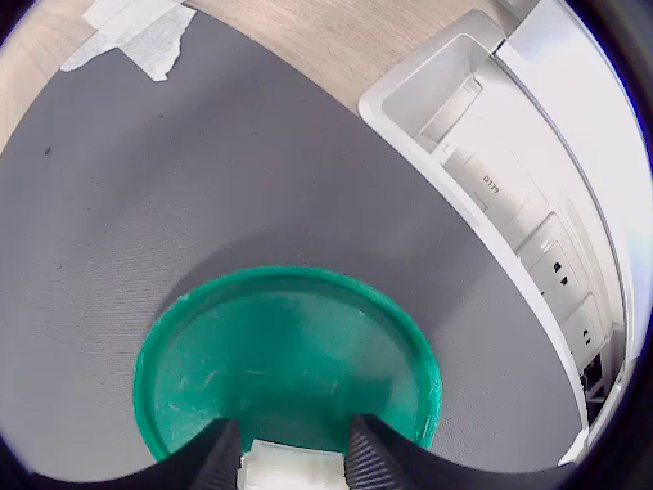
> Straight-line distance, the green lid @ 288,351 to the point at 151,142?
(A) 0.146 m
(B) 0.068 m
B
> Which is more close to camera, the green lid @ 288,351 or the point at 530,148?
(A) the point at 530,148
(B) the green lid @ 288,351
B
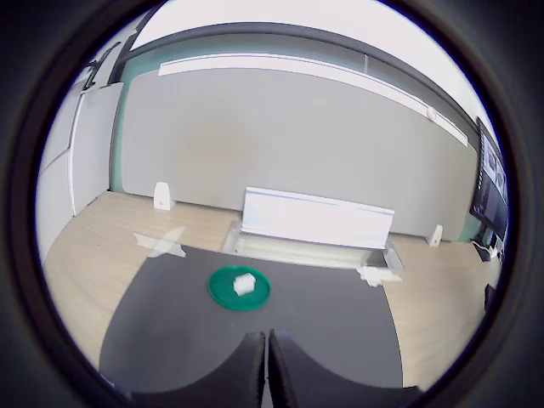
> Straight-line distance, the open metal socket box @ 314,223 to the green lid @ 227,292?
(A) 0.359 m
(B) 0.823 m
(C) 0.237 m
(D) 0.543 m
C
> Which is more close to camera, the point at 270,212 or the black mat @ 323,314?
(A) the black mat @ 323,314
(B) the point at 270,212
A
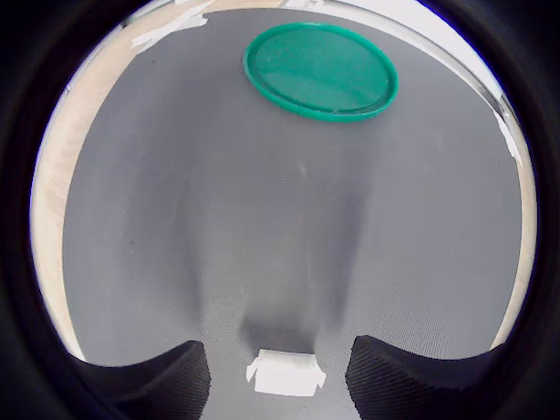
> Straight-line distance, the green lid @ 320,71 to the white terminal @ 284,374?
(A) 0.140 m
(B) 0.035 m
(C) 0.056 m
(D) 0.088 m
A
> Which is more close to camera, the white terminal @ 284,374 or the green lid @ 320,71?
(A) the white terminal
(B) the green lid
A
